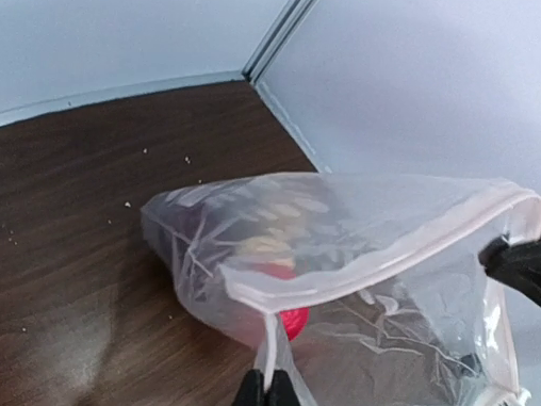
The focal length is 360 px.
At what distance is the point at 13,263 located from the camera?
283 mm

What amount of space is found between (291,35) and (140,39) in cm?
29.2

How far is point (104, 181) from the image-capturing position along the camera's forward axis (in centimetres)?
38.6

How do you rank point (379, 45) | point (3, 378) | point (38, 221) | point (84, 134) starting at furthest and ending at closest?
point (379, 45) > point (84, 134) > point (38, 221) > point (3, 378)

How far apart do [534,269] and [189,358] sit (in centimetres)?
31.3

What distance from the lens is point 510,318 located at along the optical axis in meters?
0.518

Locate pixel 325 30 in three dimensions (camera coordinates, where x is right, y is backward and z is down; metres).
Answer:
(0.097, -0.570, -0.300)

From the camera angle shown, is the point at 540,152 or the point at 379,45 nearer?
the point at 540,152

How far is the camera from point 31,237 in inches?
12.08

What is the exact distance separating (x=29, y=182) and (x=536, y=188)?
67.0cm

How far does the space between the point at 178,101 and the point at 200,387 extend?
0.398m

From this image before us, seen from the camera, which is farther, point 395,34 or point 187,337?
point 395,34

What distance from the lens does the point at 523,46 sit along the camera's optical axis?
1.276 feet

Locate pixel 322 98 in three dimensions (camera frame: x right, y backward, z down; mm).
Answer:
(93, -621, -187)

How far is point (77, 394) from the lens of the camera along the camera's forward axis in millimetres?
257

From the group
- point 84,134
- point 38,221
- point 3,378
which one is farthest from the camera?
point 84,134

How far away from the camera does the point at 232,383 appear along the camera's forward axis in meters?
0.341

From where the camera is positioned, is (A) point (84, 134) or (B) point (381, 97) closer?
(A) point (84, 134)

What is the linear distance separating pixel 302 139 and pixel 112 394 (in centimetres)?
53.5

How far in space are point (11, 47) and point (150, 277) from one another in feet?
1.001

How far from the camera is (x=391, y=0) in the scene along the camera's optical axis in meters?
0.484

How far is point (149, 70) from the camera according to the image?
501mm

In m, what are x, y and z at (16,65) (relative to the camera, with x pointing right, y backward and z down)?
(-0.296, -0.325, -0.160)
